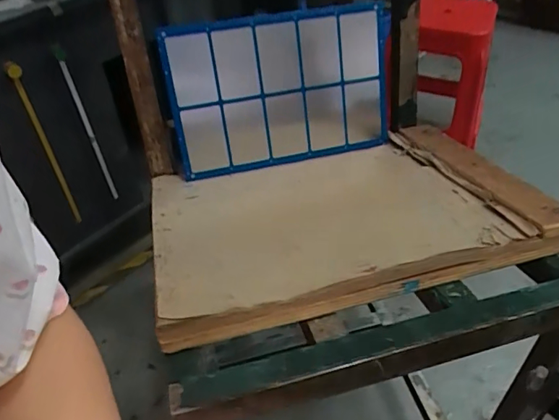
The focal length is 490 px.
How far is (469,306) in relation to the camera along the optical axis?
41.6cm

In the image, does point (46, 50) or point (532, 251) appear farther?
point (46, 50)

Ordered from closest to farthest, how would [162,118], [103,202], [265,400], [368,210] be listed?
[265,400] → [368,210] → [162,118] → [103,202]

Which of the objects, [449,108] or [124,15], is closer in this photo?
[124,15]

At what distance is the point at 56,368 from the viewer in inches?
11.93

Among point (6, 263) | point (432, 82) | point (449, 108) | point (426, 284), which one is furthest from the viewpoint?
point (449, 108)

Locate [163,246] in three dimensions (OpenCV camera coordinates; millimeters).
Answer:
(-120, 38, 513)

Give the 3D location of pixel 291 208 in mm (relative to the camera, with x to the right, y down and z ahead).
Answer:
(13, -1, 524)

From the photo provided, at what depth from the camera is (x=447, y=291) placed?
44.1 cm

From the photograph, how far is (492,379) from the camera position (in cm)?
97.2

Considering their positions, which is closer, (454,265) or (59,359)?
(59,359)

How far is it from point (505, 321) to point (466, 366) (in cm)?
66.1

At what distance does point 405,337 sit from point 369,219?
15.1cm

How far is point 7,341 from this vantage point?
25.2cm

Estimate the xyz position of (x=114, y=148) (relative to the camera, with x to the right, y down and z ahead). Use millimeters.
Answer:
(-358, -135, 1078)

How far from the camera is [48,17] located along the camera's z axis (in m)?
0.829

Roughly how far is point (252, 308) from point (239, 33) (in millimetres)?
339

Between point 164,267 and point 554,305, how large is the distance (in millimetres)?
357

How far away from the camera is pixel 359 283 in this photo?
43.2cm

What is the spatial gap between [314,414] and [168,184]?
565 mm

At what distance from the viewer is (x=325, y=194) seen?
0.565 metres

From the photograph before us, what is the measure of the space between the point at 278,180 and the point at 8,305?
40.4 centimetres

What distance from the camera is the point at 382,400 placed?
3.007ft
